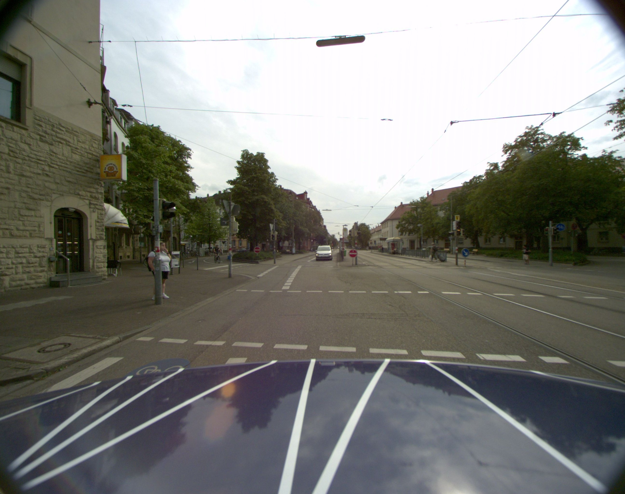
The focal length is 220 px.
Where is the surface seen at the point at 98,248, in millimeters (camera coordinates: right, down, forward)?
(-8698, -23, 8887)

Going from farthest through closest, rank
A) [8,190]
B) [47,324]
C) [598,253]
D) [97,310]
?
[598,253]
[8,190]
[97,310]
[47,324]

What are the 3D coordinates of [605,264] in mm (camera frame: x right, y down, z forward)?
(24683, 1267, 18556)

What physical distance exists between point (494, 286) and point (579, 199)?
23.7 m

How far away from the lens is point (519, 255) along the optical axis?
23.8 metres

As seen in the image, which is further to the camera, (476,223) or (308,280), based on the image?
(476,223)

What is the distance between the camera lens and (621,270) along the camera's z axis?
46.2ft

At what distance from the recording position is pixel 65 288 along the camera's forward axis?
24.6 feet

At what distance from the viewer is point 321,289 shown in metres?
8.35

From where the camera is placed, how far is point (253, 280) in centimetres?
1112

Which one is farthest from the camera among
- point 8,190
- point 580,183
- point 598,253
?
point 598,253

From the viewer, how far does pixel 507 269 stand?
1555cm

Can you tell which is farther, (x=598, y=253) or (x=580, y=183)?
(x=598, y=253)

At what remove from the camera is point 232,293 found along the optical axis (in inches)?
322

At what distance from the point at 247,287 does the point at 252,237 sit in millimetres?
18091

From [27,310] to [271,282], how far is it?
7134 mm

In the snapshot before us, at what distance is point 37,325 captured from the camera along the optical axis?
4.53m

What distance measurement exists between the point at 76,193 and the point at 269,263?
14.6m

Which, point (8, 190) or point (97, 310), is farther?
point (8, 190)

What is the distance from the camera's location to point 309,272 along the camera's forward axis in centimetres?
1387

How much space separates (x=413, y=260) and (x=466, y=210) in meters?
17.0

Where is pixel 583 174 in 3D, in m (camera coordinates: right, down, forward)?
(25.65, -7.09, 20.89)

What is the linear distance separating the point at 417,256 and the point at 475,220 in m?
11.9
